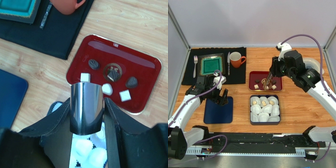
Which is closer to the gripper's fingertips, the glossy dark-red rectangular tray seen at (148, 63) or the bite-size chocolates seen at (107, 89)?

That's the bite-size chocolates.

